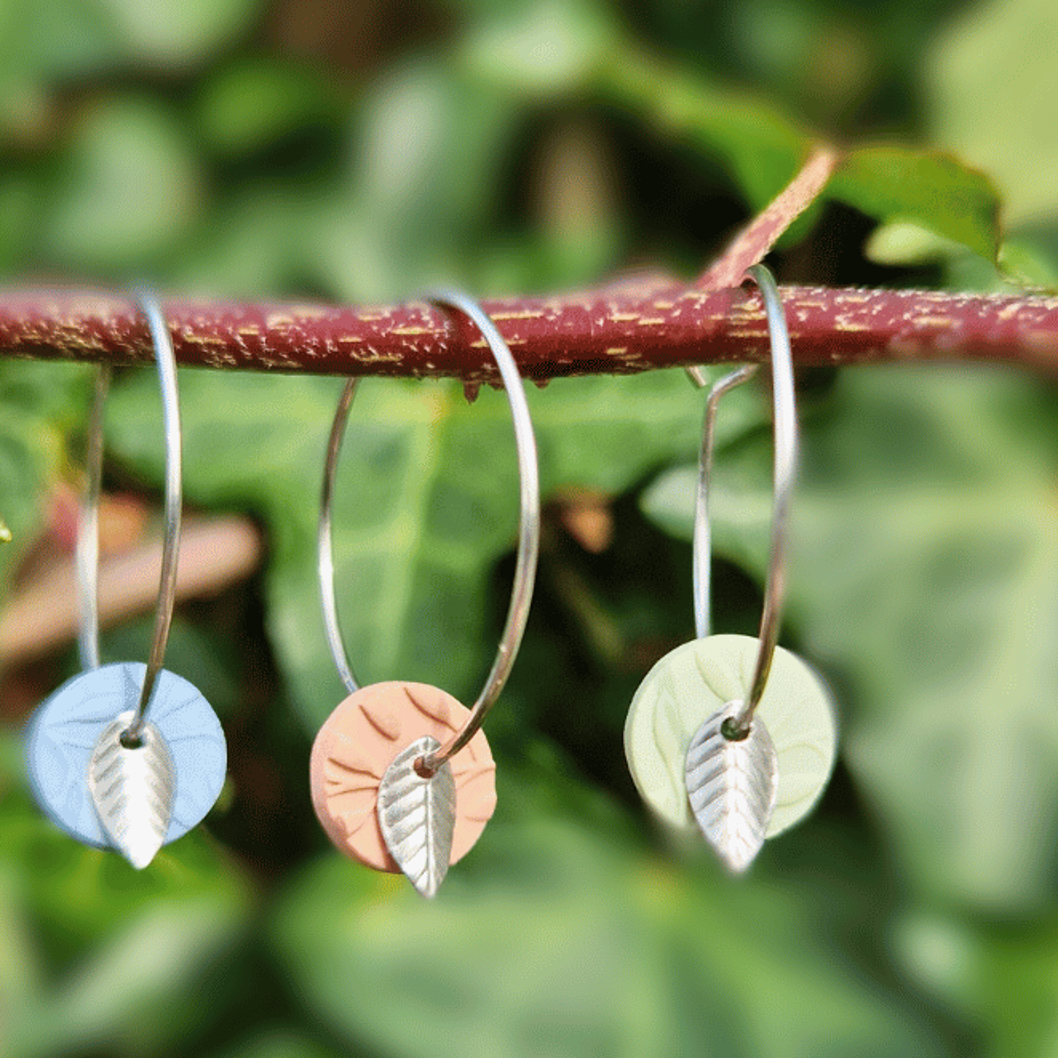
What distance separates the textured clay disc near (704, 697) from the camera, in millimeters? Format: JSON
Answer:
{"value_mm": 145}
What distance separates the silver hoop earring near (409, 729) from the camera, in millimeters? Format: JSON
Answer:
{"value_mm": 145}
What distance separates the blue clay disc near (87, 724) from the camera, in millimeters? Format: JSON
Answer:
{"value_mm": 144}
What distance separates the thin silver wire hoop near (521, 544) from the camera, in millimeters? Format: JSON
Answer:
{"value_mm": 139}
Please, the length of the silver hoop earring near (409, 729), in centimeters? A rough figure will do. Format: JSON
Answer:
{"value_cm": 3}
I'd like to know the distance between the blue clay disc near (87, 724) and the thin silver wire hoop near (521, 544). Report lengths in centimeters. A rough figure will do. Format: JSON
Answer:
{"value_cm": 3}
